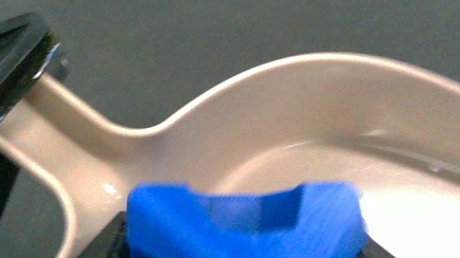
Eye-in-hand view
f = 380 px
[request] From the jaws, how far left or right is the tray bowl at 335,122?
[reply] 0.05 m to the right
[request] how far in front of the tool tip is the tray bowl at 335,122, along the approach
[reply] 0.07 m
